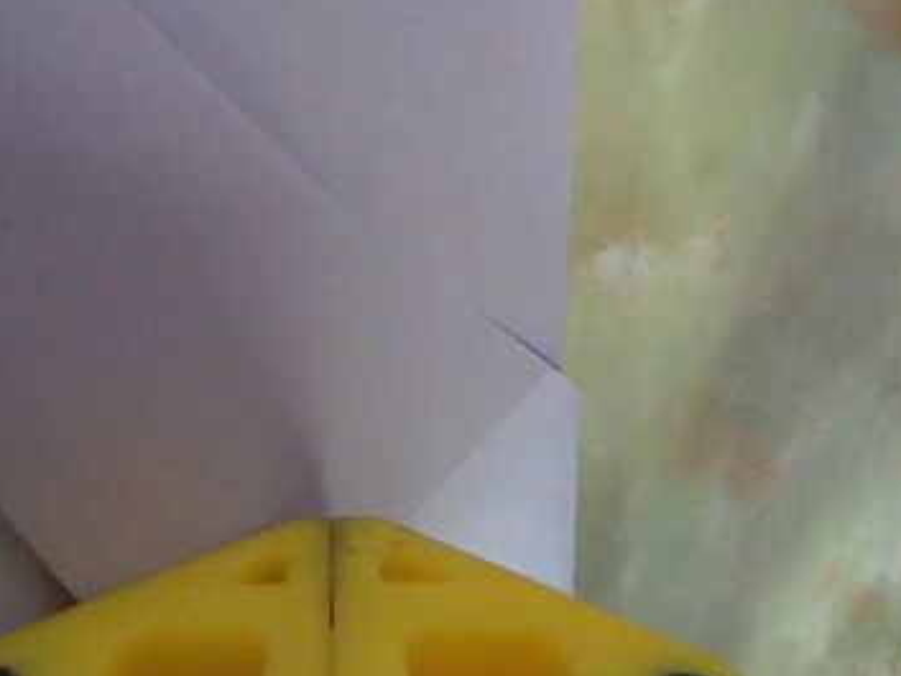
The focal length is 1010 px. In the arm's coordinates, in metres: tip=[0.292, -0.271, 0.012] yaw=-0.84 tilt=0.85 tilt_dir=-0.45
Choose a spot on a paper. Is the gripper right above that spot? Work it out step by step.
Paper: pixel (16, 195)
Spot straight below the gripper: (333, 506)
Error right in the image ≈ -0.030 m
Error up in the image ≈ 0.035 m
Image right, in the arm's axes = (cos(yaw), sin(yaw)) = (cos(-0.84), sin(-0.84)) = (0.667, -0.745)
Image up, in the arm's axes = (-sin(yaw), cos(yaw)) = (0.745, 0.667)
Move = error right · image right + error up · image up = -0.030 · (0.667, -0.745) + 0.035 · (0.745, 0.667) = (0.006, 0.046) m
New position = tip + move = (0.292, -0.271) + (0.006, 0.046) = (0.298, -0.225) m
Length of the move = √(0.006² + 0.046²) = 0.046 m
Lined up (within 0.02 m)? 0.046 ≥ 0.02, so no
